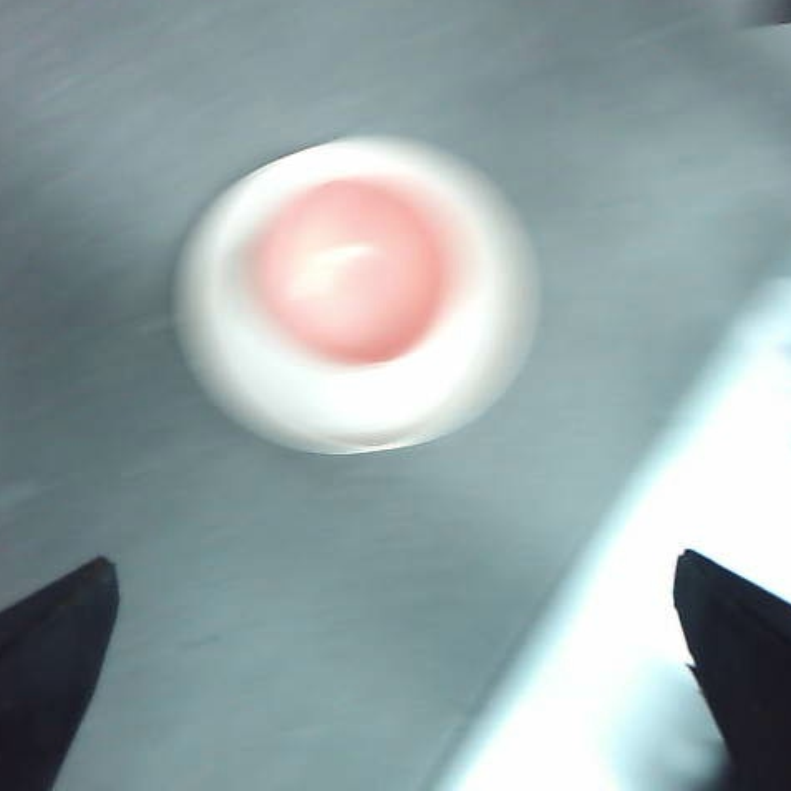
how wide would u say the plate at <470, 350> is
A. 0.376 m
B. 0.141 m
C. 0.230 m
C. 0.230 m
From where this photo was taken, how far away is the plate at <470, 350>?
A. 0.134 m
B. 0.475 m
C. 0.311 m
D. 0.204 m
B. 0.475 m
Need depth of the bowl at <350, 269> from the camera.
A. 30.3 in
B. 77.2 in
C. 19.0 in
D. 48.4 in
C. 19.0 in
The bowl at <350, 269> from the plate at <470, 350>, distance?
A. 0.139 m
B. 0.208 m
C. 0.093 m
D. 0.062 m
C. 0.093 m
